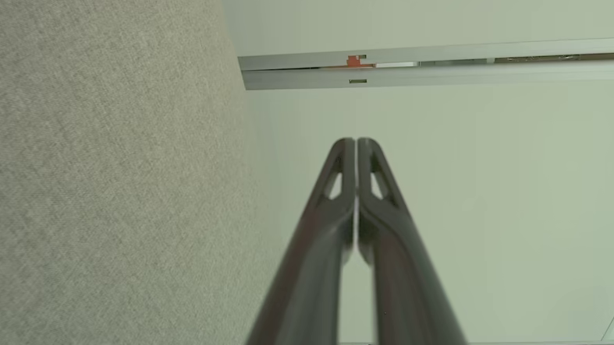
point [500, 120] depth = 29.2 in
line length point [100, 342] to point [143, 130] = 4.6 in
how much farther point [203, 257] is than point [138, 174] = 3.3 in
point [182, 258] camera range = 11.4 in
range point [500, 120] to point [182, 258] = 27.0 in
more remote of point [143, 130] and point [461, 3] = Point [461, 3]
